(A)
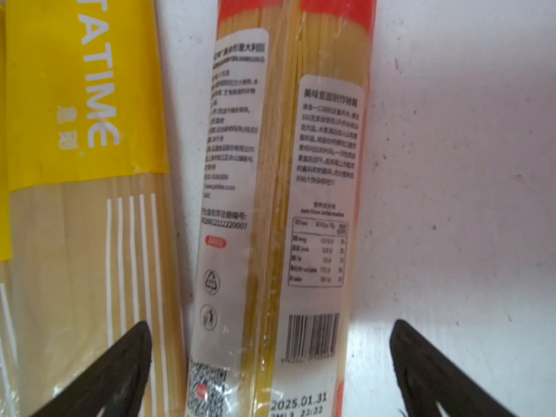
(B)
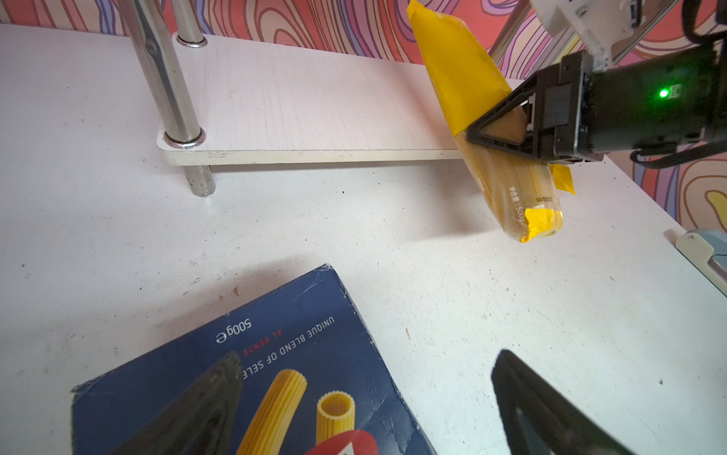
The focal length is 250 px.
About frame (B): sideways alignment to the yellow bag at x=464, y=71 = Right: 0.106 metres
